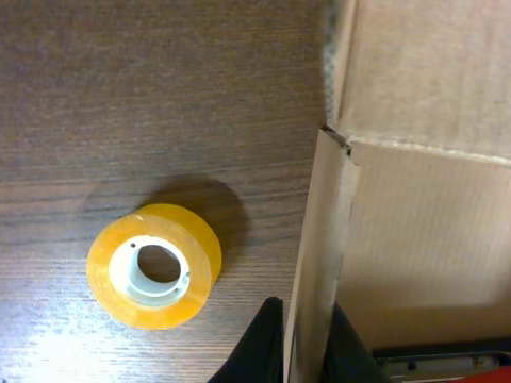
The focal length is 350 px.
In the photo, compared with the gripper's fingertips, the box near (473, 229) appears higher.
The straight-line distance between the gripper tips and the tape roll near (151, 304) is 4 inches.
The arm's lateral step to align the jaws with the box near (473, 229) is 3 inches to the right.
